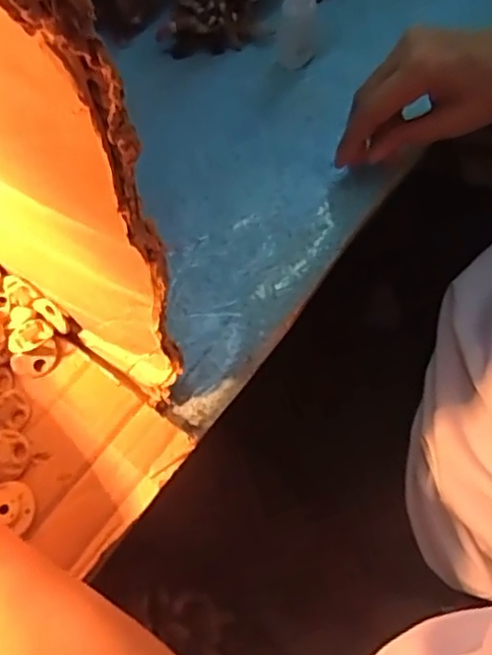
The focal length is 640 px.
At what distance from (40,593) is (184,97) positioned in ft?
1.124

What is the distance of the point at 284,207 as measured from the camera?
407 millimetres

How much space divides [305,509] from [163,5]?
0.429m

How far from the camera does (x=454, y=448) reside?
0.449 m

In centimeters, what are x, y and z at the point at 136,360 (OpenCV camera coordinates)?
(-5.8, 1.7, 34.2)

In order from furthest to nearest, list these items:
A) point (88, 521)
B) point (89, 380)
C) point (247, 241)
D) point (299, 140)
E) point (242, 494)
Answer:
point (242, 494), point (299, 140), point (247, 241), point (89, 380), point (88, 521)

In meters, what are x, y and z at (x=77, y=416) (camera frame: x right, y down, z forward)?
(-0.086, 0.045, 0.333)

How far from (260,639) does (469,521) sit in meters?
0.199

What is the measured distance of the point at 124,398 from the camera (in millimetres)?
335

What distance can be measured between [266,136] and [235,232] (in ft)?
0.282

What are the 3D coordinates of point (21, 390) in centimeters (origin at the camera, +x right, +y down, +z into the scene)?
(-11.7, 3.2, 33.7)

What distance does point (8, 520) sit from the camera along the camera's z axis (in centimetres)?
30.4

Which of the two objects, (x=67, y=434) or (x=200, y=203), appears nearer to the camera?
(x=67, y=434)

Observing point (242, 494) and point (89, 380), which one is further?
point (242, 494)

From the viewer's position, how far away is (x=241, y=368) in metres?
0.359

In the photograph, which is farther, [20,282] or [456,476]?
[456,476]

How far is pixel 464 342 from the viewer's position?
46.7 cm

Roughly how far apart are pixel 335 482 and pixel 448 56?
0.367 meters

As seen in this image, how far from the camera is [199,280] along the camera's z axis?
14.89 inches

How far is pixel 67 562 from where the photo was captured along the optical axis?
30.2cm

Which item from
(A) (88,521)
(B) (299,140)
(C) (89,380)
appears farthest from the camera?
(B) (299,140)

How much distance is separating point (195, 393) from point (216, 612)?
25.4 centimetres

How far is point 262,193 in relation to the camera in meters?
0.412
